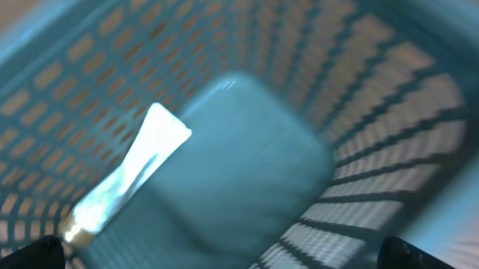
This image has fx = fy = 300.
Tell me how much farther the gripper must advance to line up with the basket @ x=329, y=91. 25.1 cm in the pointing direction.
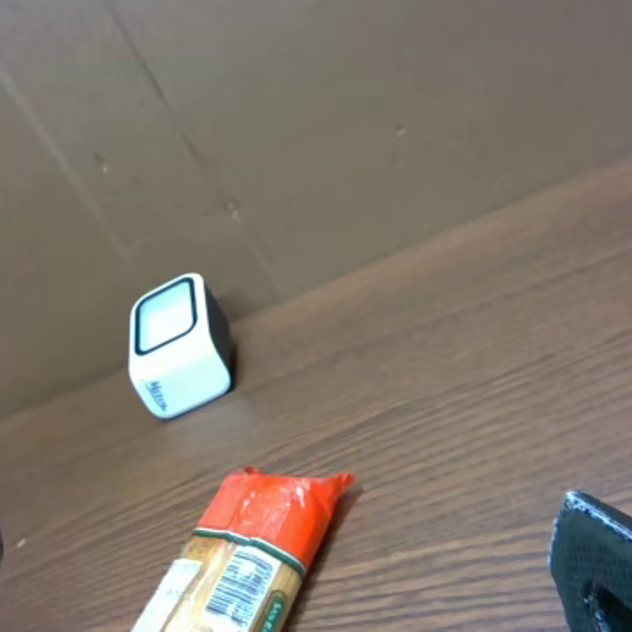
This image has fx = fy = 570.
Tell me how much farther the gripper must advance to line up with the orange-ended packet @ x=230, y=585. 13.7 cm in the pointing direction.
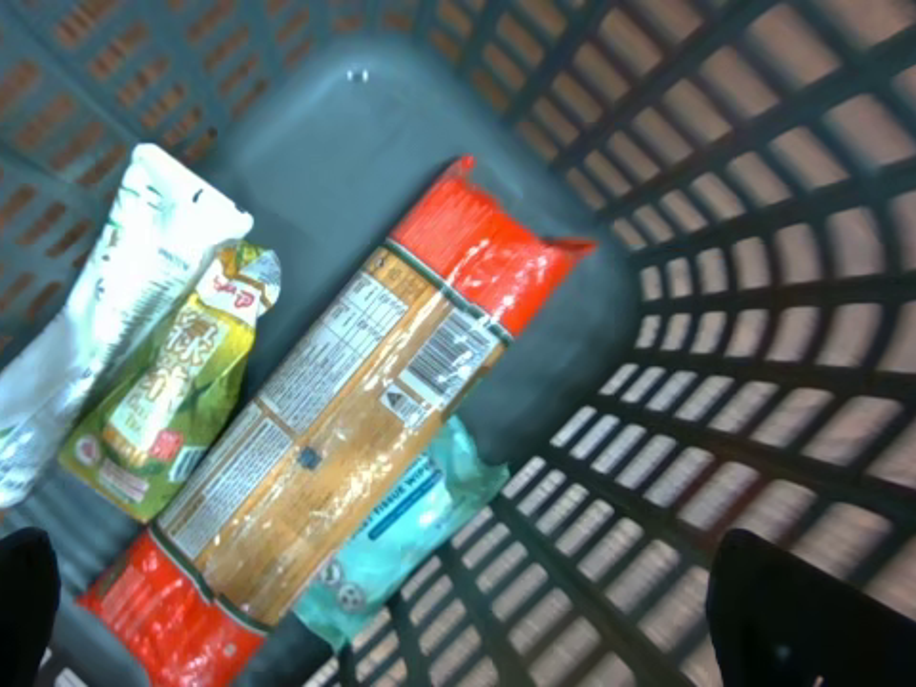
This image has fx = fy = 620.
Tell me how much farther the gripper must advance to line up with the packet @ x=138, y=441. 16.2 cm in the pointing direction.
